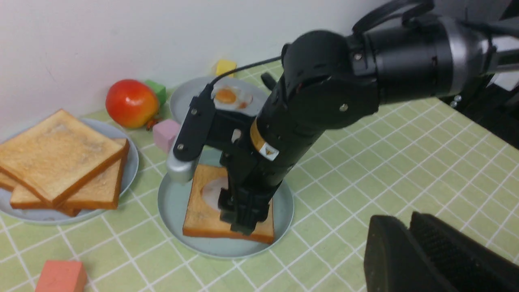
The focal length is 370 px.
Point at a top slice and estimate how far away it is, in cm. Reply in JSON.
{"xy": [60, 153], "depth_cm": 47.1}
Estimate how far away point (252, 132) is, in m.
0.336
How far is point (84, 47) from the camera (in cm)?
54.2
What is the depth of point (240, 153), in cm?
34.2
